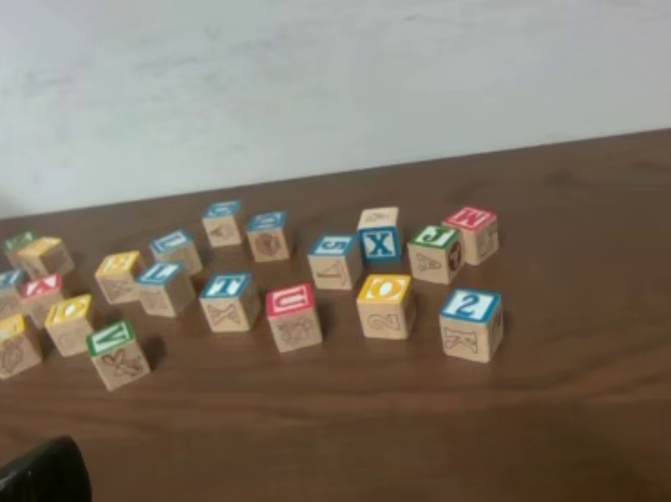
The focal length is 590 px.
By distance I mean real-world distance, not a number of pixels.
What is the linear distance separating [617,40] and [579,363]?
0.35m

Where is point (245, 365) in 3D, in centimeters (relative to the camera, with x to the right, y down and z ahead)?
(-5.9, 7.5, 38.8)

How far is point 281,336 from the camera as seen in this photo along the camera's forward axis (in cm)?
38.6

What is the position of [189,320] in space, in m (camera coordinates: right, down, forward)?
(-0.109, 0.052, 0.446)

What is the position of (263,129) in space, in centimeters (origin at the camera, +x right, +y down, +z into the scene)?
(-7.4, -12.7, 61.9)

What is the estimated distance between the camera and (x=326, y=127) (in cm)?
60.9

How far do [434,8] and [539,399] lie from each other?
38.0cm

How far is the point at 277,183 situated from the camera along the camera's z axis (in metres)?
0.64

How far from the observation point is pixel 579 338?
0.34m

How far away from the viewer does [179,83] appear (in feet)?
1.98

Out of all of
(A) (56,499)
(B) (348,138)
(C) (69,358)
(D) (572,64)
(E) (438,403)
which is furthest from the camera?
(B) (348,138)

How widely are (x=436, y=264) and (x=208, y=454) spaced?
0.20 meters

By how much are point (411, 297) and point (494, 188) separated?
0.645ft

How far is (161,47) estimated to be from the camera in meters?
0.59

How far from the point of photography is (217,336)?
16.54 inches

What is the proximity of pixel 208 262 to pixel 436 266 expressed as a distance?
210 millimetres

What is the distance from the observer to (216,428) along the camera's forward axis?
343 millimetres

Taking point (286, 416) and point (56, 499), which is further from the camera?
point (286, 416)

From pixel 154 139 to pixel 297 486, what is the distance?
1.487 ft

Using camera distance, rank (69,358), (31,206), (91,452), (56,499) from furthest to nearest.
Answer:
(31,206) > (69,358) > (91,452) > (56,499)

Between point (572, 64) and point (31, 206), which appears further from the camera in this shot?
point (31, 206)

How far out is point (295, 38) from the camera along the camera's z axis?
56.7 centimetres

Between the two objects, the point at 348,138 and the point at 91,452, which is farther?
the point at 348,138
